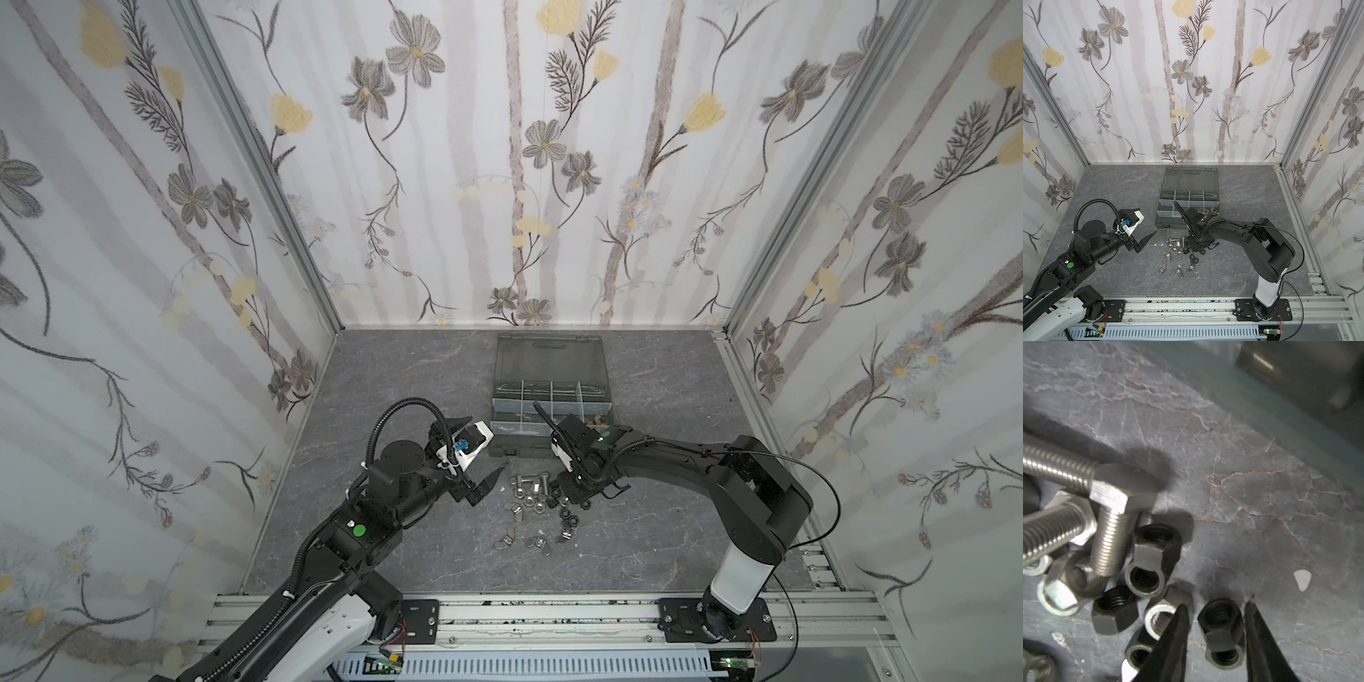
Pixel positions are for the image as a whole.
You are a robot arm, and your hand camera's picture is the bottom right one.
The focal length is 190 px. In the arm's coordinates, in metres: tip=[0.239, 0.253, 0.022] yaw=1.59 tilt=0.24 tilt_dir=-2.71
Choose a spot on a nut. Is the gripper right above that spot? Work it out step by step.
Nut: pixel (1220, 624)
Where the gripper would land: (1215, 598)
Gap right in the image ~ 0.004 m
Gap up in the image ~ -0.005 m
Image right, in the arm's axes = (cos(yaw), sin(yaw)) = (cos(1.59), sin(1.59)) = (-0.019, 1.000)
Image up, in the arm's axes = (-sin(yaw), cos(yaw)) = (-1.000, -0.019)
Move = gap right * image right + gap up * image up = 0.004 * (-0.019, 1.000) + (-0.005) * (-1.000, -0.019) = (0.005, 0.004) m
Target = tip + move = (0.239, 0.253) + (0.005, 0.004) = (0.244, 0.257) m
Length of the move = sqrt(0.005**2 + 0.004**2) = 0.006 m
Lined up (within 0.02 m)? 0.006 < 0.02, so yes
